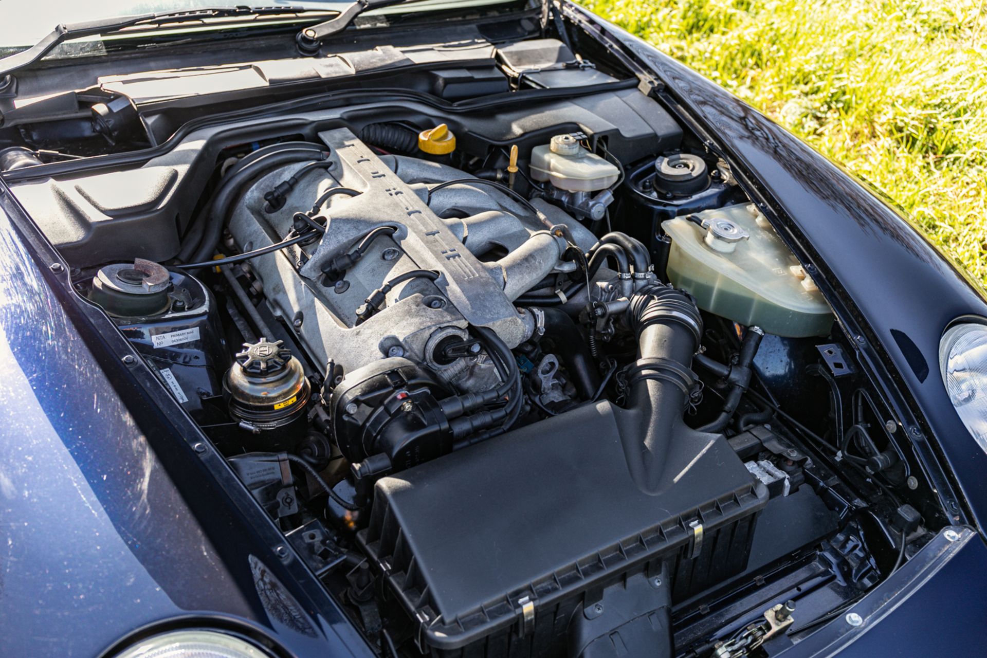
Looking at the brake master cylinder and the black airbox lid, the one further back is the brake master cylinder.
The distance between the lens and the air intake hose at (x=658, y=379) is 5 ft.
